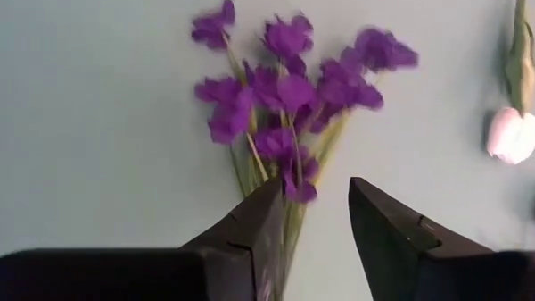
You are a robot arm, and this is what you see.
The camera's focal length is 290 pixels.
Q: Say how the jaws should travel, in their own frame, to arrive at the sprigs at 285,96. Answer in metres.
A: Move 0.012 m to the left, 0.024 m up and 0.057 m forward.
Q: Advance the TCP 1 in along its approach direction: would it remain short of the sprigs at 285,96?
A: yes
